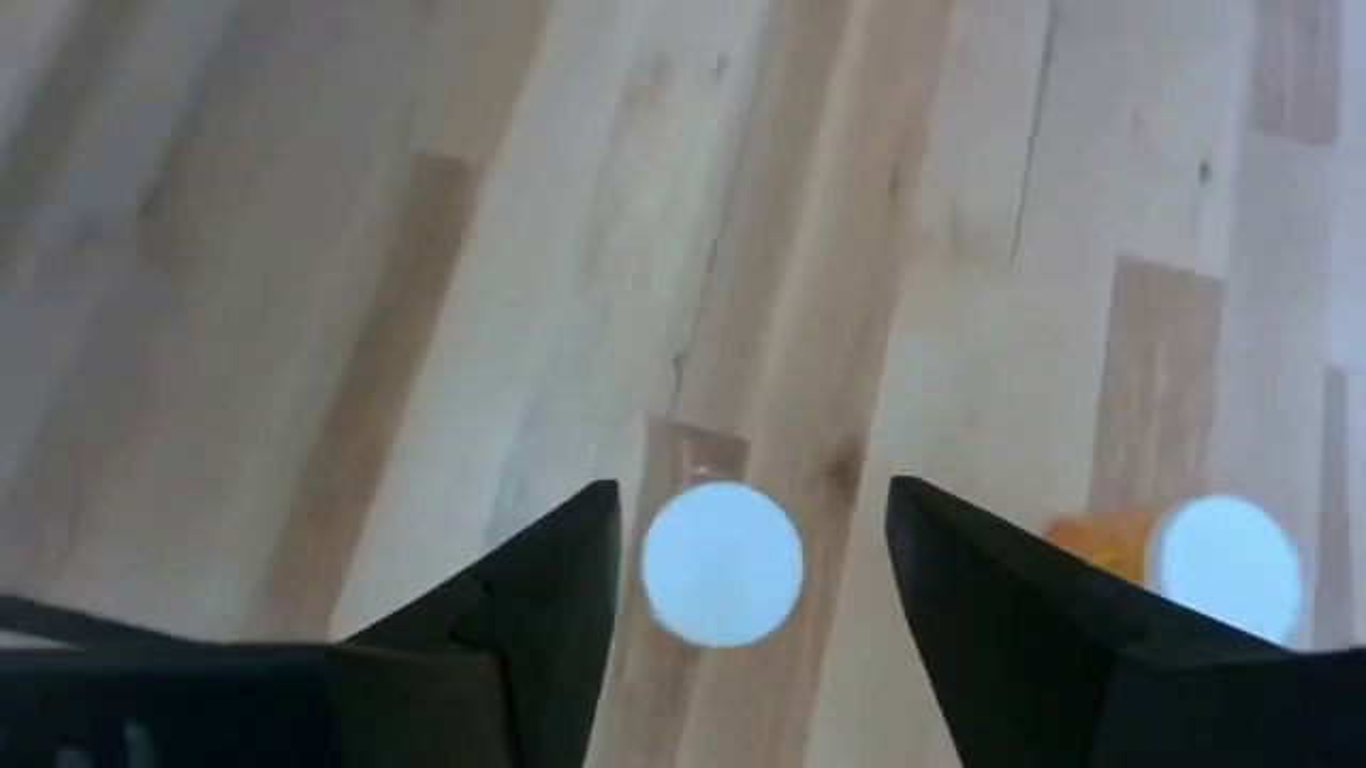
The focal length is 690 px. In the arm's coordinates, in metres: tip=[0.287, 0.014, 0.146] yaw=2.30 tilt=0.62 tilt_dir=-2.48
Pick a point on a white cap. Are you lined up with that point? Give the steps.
White cap: pixel (722, 545)
Spot straight below the gripper: (715, 541)
Error right in the image ≈ 0.002 m
Error up in the image ≈ -0.001 m
Image right, in the arm's axes = (cos(yaw), sin(yaw)) = (cos(2.30), sin(2.30)) = (-0.666, 0.746)
Image up, in the arm's axes = (-sin(yaw), cos(yaw)) = (-0.746, -0.666)
Move = error right × image right + error up × image up = 0.002 × (-0.666, 0.746) + (-0.001) × (-0.746, -0.666) = (-0.001, 0.002) m
Target = tip + move = (0.287, 0.014) + (-0.001, 0.002) = (0.286, 0.016) m
Distance to move = √((-0.001)² + 0.002²) = 0.002 m
Lined up (within 0.02 m)? 0.002 < 0.02, so yes
